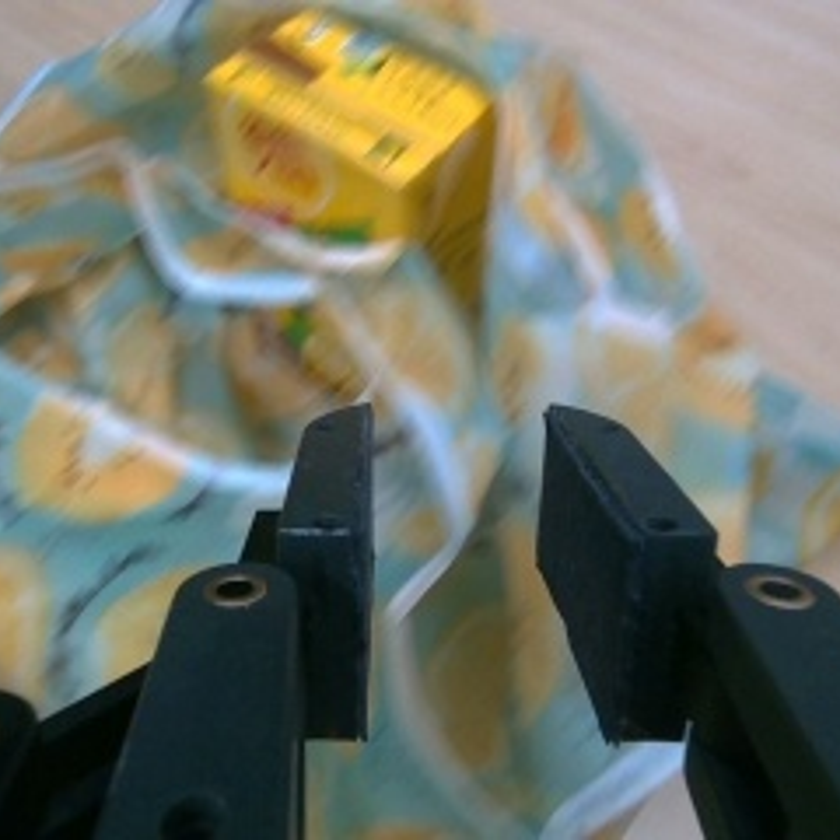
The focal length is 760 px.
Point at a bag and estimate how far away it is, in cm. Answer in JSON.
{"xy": [89, 337], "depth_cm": 24.5}
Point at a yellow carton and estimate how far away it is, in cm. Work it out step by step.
Position in the image: (351, 124)
Endpoints: (323, 232), (403, 46)
Apparent span = sqrt((403 - 323)**2 + (232 - 46)**2) = 202 px
Real span ~ 5.0 cm
Depth = focal length * real span / apparent span = 760 * 5.0 / 202 = 18.8 cm
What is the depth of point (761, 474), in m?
0.222
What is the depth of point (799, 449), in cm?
22.3
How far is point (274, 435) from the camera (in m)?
0.227
